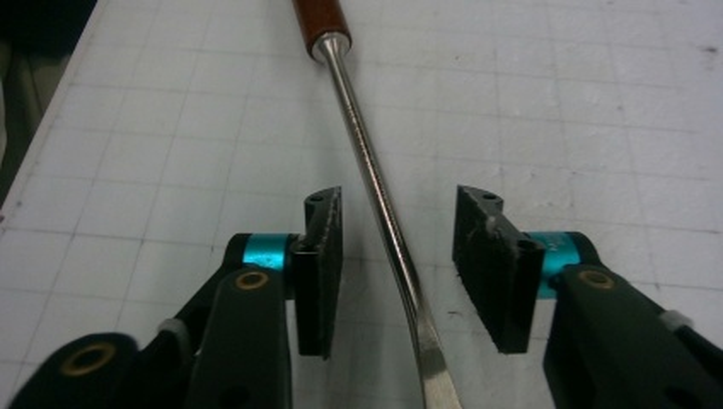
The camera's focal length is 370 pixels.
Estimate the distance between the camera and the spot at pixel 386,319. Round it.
11 cm.
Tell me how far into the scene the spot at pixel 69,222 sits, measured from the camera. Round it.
12 cm.
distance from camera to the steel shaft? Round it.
13 cm.
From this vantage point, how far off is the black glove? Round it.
No black glove in view.
